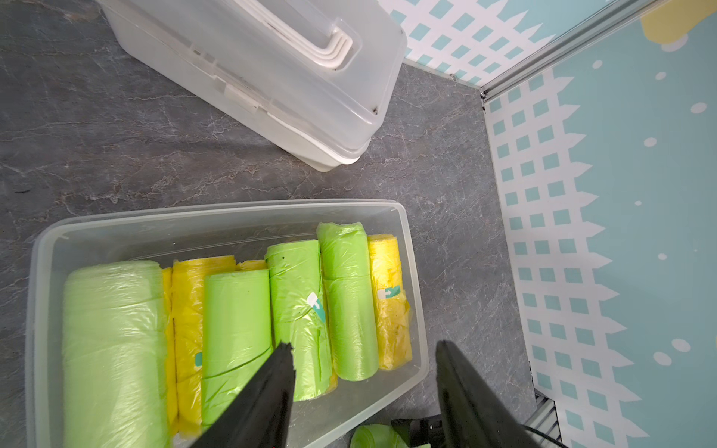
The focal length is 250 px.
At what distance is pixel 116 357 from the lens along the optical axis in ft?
0.500

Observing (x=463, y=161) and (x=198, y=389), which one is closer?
(x=198, y=389)

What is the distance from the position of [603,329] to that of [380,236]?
547 mm

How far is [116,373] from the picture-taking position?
151 millimetres

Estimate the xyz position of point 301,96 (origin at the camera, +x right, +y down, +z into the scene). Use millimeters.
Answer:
(-55, -104, 230)

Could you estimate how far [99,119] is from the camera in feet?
0.771

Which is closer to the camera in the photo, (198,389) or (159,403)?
(159,403)

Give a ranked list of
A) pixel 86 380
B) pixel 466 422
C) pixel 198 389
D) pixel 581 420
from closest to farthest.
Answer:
pixel 466 422 → pixel 86 380 → pixel 198 389 → pixel 581 420

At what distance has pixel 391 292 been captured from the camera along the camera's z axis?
0.280 m

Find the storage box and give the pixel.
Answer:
[232,207]

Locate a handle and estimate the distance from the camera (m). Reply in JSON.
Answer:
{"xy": [338, 55], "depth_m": 0.232}

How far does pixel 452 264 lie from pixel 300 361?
13.47 inches

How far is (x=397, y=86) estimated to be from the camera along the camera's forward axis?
46.0cm

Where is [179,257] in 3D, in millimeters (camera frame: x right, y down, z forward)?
(-184, 38, 252)

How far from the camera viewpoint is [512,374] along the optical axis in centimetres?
52.2

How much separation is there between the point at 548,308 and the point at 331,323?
583 mm

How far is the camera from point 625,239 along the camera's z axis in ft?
1.549

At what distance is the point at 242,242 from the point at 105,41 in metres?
0.224

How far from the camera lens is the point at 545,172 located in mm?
579
